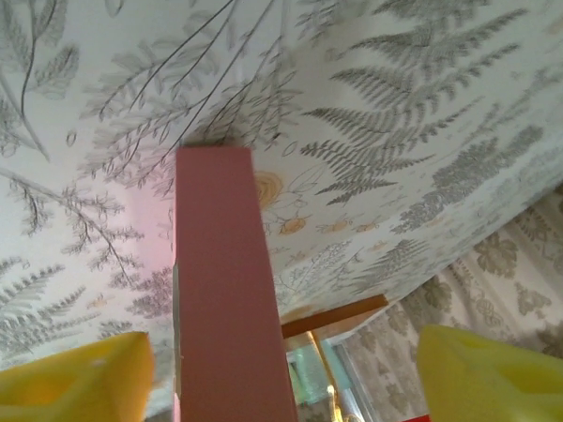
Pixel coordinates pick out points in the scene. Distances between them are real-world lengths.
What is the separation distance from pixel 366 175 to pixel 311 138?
0.204ft

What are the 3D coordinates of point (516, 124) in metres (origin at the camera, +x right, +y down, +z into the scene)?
(0.147, -0.054, 0.228)

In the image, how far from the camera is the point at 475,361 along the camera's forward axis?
2.78 inches

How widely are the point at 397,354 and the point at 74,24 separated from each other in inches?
31.51

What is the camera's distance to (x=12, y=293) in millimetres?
174

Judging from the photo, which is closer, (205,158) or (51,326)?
(205,158)

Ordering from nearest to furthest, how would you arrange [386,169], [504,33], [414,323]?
[504,33] → [386,169] → [414,323]

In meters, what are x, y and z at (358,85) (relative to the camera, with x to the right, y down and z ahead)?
(0.030, -0.049, 0.143)

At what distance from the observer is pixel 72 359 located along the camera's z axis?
7.5 cm

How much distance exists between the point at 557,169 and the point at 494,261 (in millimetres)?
198

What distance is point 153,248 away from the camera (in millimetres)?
188

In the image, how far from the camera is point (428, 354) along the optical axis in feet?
0.28

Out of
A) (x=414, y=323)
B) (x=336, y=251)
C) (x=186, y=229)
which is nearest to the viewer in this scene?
(x=186, y=229)

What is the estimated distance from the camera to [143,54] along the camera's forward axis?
10.0 cm

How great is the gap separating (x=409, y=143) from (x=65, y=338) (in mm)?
253

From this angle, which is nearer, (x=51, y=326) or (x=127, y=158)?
(x=127, y=158)

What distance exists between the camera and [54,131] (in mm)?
109

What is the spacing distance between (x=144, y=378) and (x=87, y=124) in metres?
0.08

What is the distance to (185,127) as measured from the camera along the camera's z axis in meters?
0.13

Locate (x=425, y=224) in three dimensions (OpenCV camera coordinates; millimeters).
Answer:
(132, 13, 335)

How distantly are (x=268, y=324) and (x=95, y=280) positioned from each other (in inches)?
5.25

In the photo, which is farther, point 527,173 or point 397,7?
point 527,173

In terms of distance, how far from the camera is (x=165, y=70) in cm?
10.6
